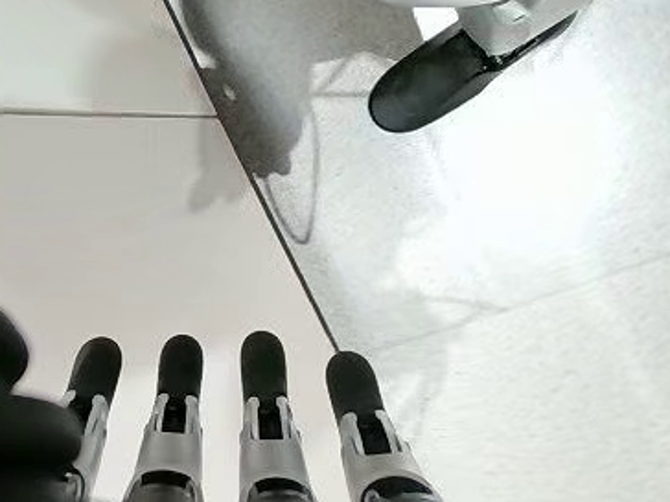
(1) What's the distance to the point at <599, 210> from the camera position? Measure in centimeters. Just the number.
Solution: 62.8
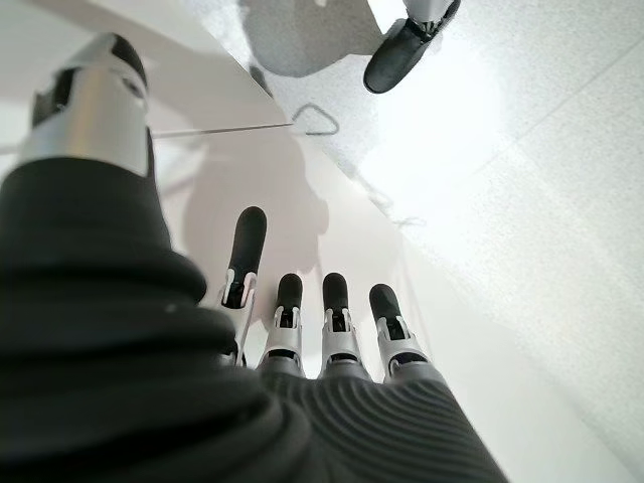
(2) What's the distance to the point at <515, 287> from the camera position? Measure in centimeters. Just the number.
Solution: 67.5
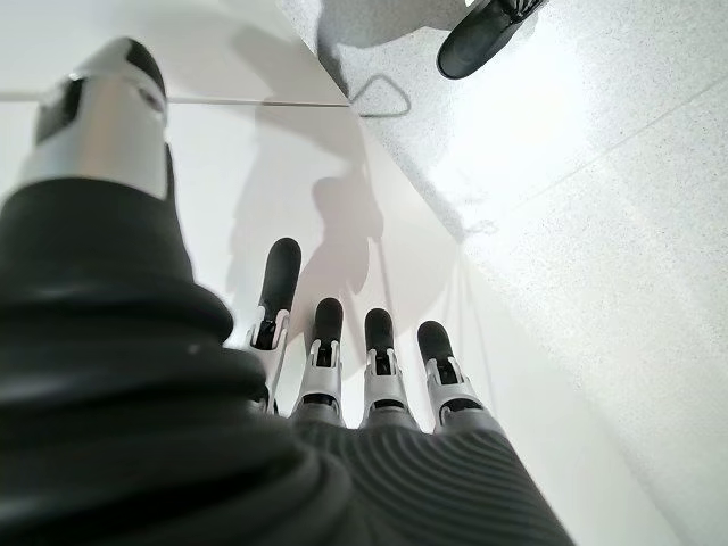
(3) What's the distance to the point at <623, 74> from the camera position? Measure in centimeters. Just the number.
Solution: 53.3
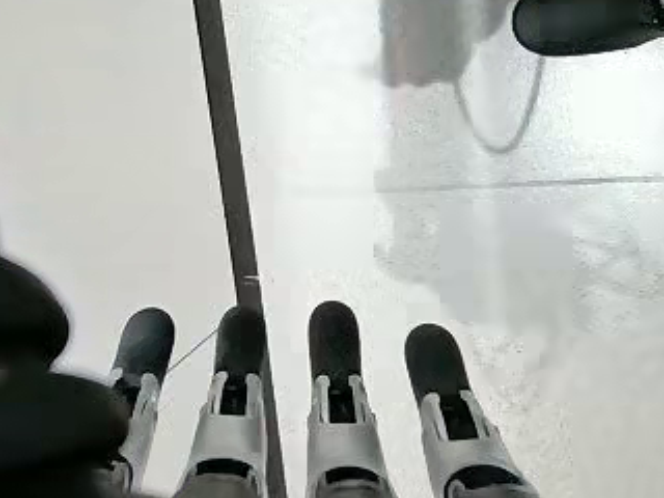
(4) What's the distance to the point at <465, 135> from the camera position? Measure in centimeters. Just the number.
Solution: 53.8
